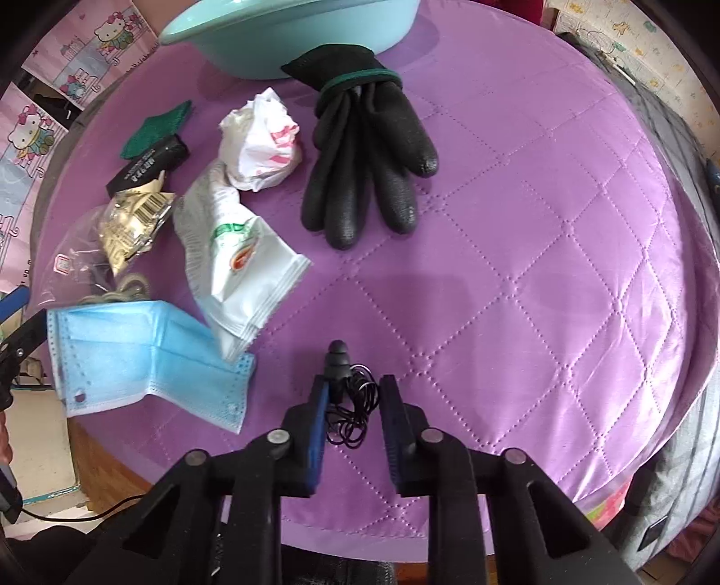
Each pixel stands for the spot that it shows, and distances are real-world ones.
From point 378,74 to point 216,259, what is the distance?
0.14 metres

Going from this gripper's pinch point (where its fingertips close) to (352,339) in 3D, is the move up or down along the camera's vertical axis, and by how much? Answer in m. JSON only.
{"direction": "up", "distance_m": 0.023}

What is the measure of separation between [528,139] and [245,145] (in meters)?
0.18

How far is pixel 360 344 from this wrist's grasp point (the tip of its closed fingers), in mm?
21

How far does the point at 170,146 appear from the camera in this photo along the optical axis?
0.515ft

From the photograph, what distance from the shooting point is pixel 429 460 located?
0.07 m

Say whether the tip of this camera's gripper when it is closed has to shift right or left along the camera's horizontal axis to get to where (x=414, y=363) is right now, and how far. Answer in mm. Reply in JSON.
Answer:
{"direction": "right", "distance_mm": 28}

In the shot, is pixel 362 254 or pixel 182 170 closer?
pixel 362 254

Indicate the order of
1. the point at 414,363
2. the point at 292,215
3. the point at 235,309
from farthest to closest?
the point at 292,215 > the point at 414,363 > the point at 235,309

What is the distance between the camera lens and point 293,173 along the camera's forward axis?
0.16 m

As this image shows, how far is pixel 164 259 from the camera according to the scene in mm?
162

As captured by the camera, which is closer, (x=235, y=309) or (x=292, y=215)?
(x=235, y=309)

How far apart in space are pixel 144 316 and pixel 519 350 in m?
0.21

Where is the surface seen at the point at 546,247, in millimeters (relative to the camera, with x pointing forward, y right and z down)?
(127, 109, -37)

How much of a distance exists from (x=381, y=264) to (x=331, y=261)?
0.087 feet

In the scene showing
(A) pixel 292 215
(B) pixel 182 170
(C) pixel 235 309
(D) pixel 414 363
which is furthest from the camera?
(B) pixel 182 170

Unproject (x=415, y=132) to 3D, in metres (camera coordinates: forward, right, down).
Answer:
(0.113, 0.030, -0.088)

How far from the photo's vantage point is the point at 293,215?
0.15 metres

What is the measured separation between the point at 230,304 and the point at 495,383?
5.15 inches

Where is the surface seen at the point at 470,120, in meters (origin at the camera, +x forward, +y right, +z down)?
(0.146, 0.080, -0.133)

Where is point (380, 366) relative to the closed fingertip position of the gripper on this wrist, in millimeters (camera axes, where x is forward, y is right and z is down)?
(4, 11, -10)

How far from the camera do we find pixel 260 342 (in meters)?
0.14

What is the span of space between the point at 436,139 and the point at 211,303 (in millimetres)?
161

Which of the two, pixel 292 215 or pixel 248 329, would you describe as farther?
pixel 292 215

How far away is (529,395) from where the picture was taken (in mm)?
120

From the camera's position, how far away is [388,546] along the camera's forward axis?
120 mm

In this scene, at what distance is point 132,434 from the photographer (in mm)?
148
